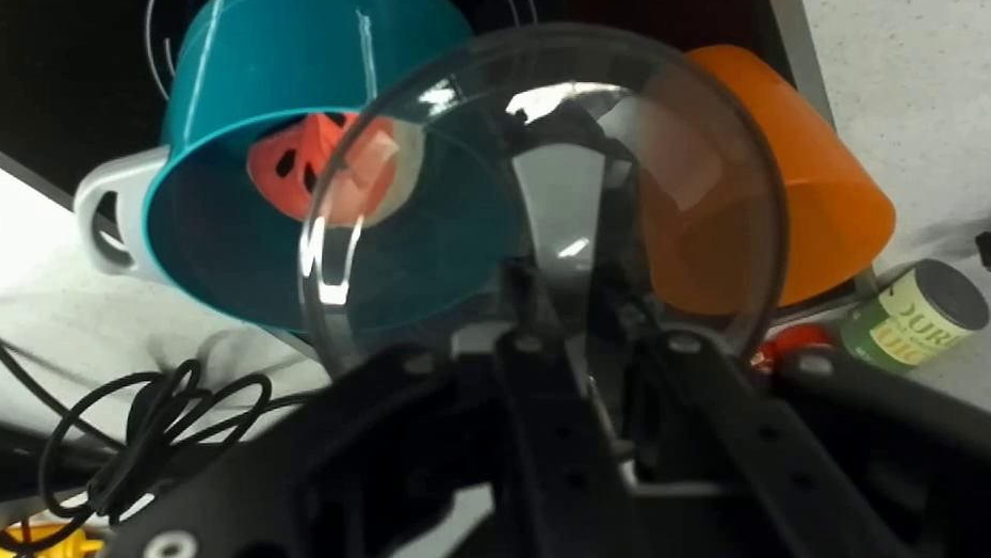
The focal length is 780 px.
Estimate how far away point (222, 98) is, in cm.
21.2
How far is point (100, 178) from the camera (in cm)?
21.6
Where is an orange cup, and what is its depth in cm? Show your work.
Position in the image: (839, 205)
Edge pixels: (766, 64), (846, 279)
Size in pixels = √((846 - 766)² + (279 - 64)²) = 229 px
Real size ≈ 8.3 cm
Distance = focal length · real size / size in pixels = 780 · 8.3 / 229 = 28.3 cm
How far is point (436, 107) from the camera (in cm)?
17.4
